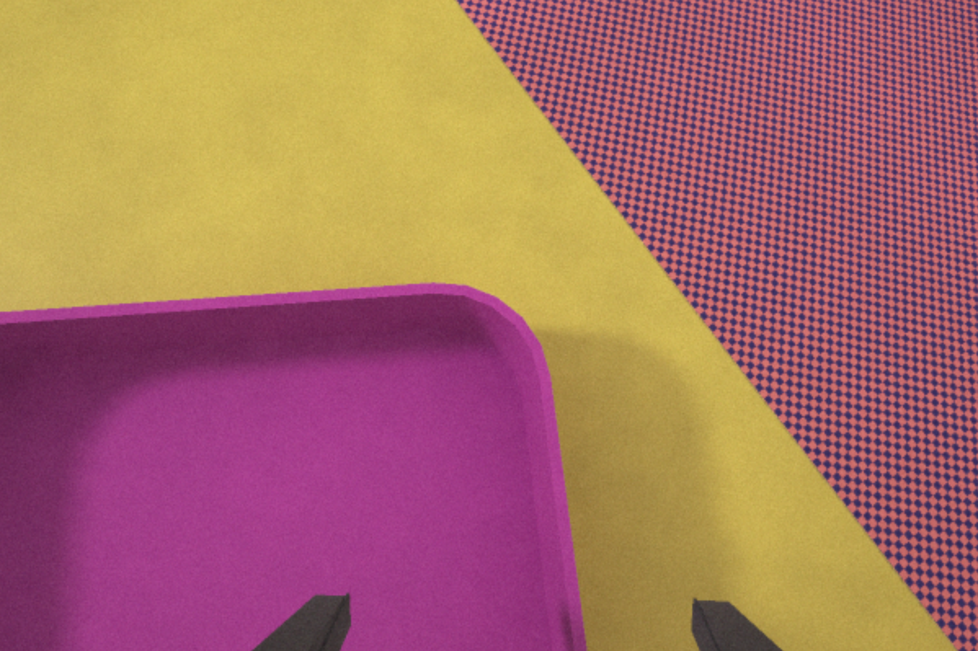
point (278, 278) left/right of gripper:
left
point (26, 253) lateral position vs fingertips (inches; count right as positive):
-7.1
Camera frame vertical offset sign from the gripper's centerline for point (26, 253):
up
